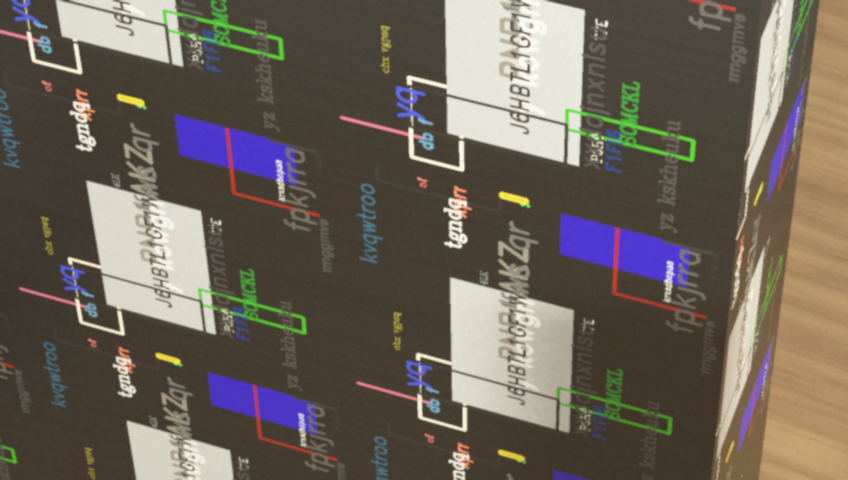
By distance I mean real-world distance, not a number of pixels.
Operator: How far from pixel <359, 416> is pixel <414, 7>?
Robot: 4.6 inches
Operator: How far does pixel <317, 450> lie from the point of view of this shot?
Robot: 21.1 inches
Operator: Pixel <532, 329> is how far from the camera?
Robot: 19.0 inches
